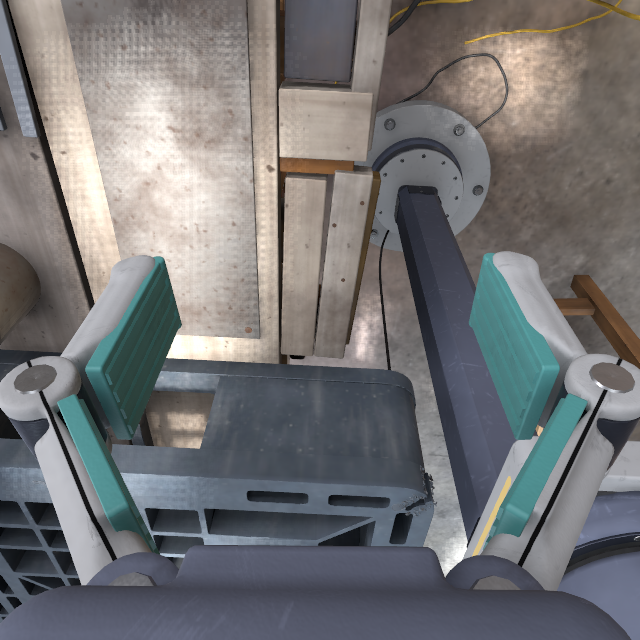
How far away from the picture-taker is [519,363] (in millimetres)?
108

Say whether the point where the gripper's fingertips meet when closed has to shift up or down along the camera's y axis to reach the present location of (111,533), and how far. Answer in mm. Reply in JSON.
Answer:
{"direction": "down", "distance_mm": 40}

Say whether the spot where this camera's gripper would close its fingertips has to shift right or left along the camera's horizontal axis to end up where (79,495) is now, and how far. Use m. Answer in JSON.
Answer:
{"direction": "left", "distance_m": 0.039}

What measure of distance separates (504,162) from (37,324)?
105.8 cm

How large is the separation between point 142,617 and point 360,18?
38.5cm

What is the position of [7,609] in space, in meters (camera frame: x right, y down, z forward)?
(-0.382, 0.354, 0.592)

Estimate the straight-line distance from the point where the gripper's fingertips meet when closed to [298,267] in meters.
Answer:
0.332

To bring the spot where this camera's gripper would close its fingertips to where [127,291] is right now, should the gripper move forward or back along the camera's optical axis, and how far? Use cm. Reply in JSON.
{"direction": "back", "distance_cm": 1.8}

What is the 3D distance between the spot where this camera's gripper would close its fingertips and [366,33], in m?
0.294

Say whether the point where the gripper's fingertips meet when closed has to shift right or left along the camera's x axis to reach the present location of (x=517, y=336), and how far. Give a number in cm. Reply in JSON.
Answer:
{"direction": "right", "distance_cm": 4.3}

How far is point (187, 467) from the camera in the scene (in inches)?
16.76

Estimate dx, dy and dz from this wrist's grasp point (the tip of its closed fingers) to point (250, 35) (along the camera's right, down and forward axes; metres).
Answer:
(-0.051, -0.199, 0.212)

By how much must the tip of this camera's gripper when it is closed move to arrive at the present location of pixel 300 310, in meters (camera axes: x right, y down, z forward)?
(-0.021, -0.003, 0.359)

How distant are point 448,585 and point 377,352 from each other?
4.878 ft

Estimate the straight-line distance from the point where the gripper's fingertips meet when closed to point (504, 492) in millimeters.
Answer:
257

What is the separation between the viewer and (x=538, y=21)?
98.9cm

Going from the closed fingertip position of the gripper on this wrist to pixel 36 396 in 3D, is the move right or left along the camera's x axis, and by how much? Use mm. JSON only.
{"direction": "left", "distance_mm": 55}

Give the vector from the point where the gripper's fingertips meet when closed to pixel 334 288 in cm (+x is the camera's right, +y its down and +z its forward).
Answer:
(1.3, -2.5, 34.0)

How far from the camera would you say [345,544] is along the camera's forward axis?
1.891 feet

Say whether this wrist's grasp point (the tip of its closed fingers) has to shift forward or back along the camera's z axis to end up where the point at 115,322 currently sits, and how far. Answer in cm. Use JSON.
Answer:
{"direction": "back", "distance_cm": 2.6}
